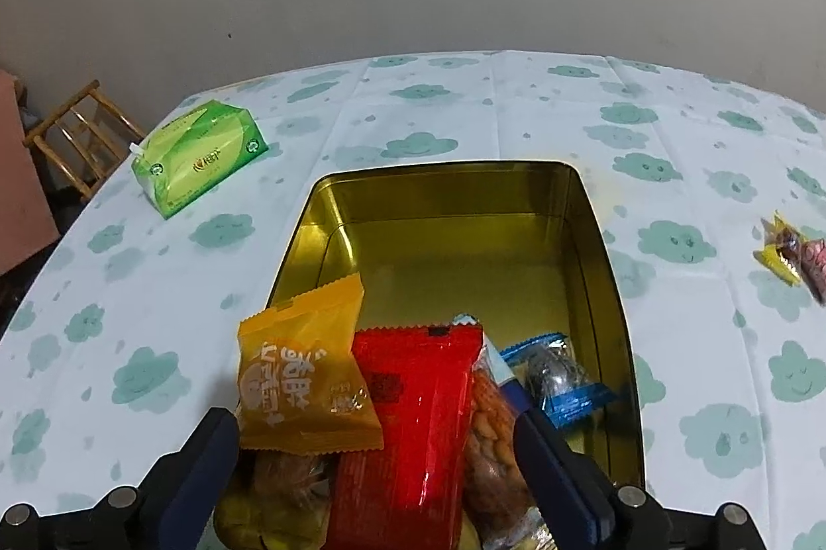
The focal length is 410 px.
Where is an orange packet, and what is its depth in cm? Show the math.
Location: (305, 398)
Edge pixels: (237, 378), (356, 362)
Size in pixels = sqrt((356 - 237)^2 + (378 - 362)^2) = 120 px
Actual size ≈ 4.9 cm
Depth = focal length * actual size / size in pixels = 410 * 4.9 / 120 = 16.7 cm
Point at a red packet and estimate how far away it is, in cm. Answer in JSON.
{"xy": [397, 497], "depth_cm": 14.8}
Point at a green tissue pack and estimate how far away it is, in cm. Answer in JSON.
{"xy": [191, 153], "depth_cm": 36.6}
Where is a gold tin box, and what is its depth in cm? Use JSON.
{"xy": [501, 243], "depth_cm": 26.9}
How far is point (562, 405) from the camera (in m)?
0.17
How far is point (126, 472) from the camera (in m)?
0.22
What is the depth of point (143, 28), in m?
1.07
